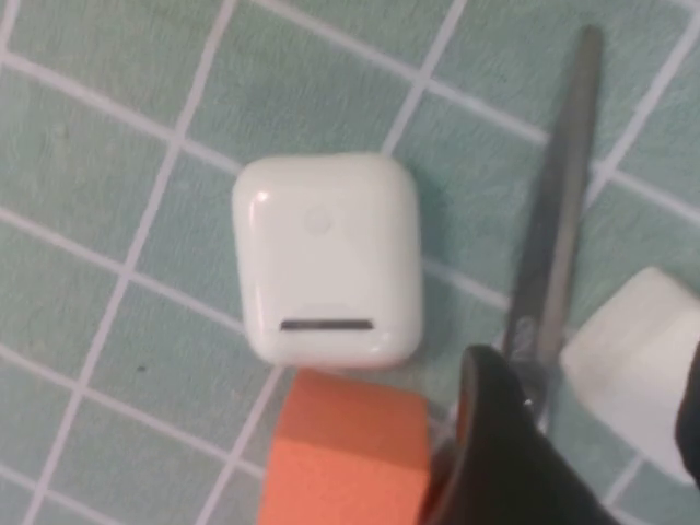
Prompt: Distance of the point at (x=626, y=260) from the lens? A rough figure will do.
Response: 16 cm

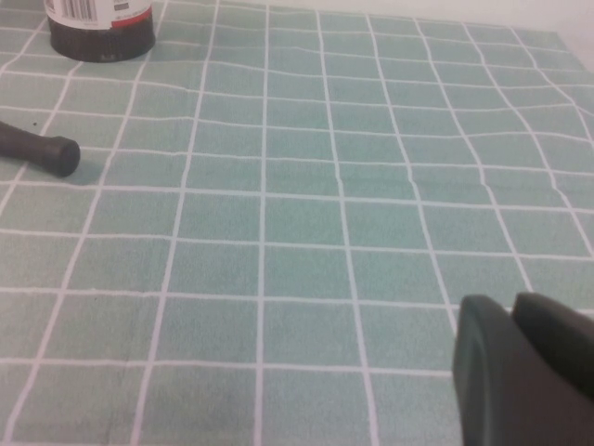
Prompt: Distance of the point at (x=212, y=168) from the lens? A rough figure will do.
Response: 38 cm

